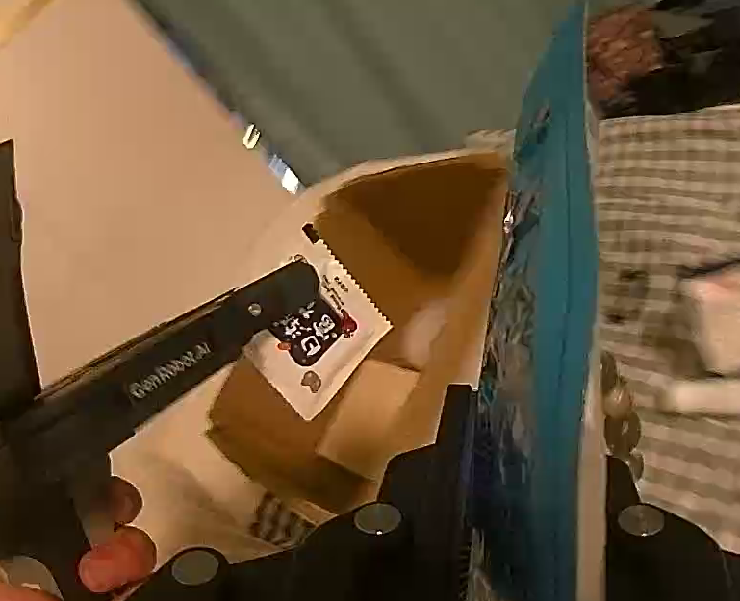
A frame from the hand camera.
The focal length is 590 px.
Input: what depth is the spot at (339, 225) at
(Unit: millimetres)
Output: The depth is 560 mm.
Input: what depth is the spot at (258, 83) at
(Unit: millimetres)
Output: The depth is 988 mm.
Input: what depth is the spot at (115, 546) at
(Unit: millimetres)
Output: The depth is 186 mm.
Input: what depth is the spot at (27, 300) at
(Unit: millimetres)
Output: The depth is 757 mm.
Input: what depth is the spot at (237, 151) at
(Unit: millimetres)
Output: The depth is 936 mm.
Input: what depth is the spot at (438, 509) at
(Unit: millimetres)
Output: The depth is 84 mm.
